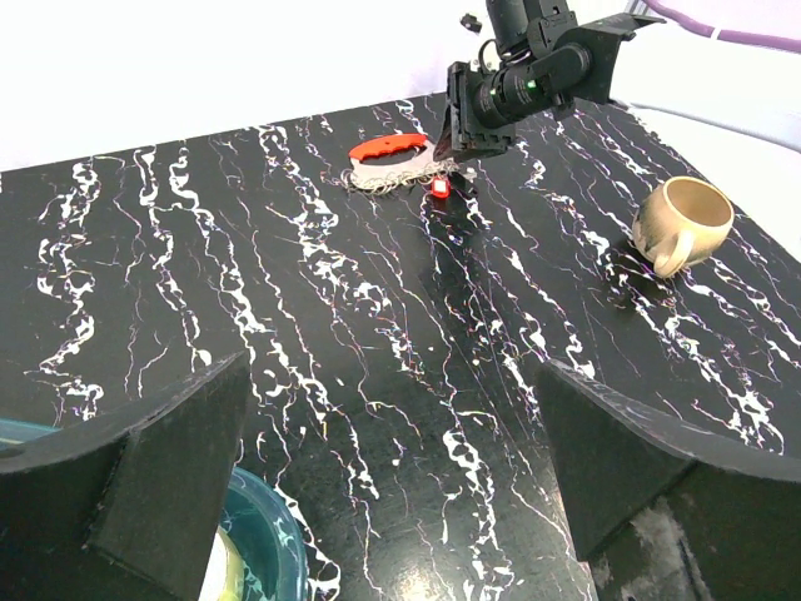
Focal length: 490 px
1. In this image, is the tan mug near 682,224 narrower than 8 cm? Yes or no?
no
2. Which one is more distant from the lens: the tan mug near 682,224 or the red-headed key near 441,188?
red-headed key
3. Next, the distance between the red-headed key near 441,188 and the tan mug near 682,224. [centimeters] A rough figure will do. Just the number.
29
